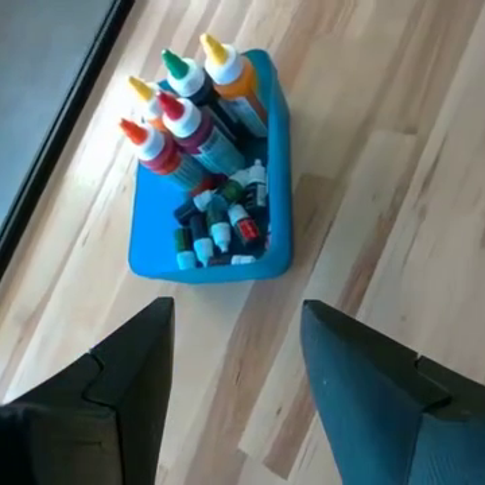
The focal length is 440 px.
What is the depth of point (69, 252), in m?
0.493
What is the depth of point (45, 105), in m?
2.110
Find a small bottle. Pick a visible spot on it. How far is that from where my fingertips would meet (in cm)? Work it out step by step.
Where the fingertips would meet: pixel (245, 322), depth ≈ 11.0 cm
Small bottle: pixel (231, 68), depth ≈ 32.9 cm
Forward = object depth − fingertip depth = 32.9 − 11.0 = 21.9 cm
Right of the fingertips ≈ 1.0 cm
Down from the fingertips ≈ -15.4 cm
Straight-line distance = √(forward² + right² + down²) = √(21.9² + 1.0² + (-15.4)²) = 26.8 cm
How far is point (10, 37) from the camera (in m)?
2.489
